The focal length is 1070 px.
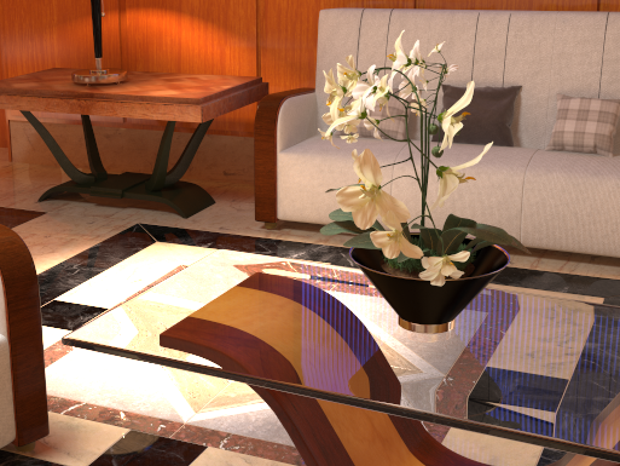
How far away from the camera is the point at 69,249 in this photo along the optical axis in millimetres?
4513

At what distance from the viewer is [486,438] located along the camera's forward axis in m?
2.93

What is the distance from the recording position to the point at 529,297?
8.37 feet

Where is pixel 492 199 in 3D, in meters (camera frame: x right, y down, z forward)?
(0.72, -0.14, 4.36)

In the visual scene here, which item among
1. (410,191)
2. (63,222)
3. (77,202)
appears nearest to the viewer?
(410,191)

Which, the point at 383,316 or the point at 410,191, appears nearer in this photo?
the point at 383,316

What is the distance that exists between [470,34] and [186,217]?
151cm

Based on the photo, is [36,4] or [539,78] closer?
[539,78]

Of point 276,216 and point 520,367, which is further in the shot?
point 276,216

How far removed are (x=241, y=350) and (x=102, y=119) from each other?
382cm

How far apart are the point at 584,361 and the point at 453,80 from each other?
8.86ft

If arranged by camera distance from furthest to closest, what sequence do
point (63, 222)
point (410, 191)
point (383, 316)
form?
1. point (63, 222)
2. point (410, 191)
3. point (383, 316)

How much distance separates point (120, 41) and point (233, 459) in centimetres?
338

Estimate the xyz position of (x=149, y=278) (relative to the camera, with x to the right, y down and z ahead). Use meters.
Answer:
(-0.63, 0.18, 4.16)

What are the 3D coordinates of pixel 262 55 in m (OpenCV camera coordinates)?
(-0.24, -0.90, 5.39)

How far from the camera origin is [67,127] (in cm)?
596

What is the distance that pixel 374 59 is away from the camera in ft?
15.9

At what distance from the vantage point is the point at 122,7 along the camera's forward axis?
18.4 ft

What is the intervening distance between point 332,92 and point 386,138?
2.44 metres

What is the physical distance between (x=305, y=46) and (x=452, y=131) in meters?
3.22

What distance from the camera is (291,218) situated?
4.74 m

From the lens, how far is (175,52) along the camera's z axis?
5.53m

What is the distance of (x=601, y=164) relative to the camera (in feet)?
14.2
